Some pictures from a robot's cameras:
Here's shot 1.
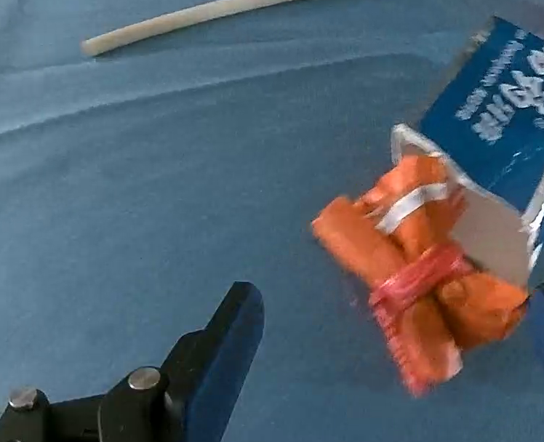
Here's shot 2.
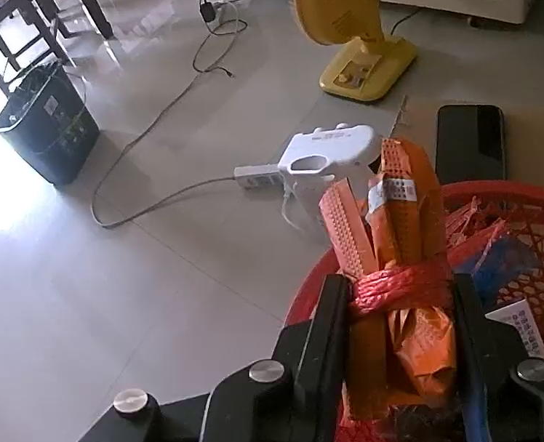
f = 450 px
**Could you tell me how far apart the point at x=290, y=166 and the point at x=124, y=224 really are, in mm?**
592 millimeters

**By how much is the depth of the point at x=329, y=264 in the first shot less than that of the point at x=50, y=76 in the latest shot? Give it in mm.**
1041 millimeters

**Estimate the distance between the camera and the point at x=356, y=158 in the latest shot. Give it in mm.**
727 millimeters

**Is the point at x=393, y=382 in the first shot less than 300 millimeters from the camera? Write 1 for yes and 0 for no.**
1

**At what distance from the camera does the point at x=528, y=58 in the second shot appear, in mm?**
989 millimeters

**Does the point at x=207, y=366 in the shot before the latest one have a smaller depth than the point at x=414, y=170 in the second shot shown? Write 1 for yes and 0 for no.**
1

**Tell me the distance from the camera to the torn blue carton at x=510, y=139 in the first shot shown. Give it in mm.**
128 millimeters

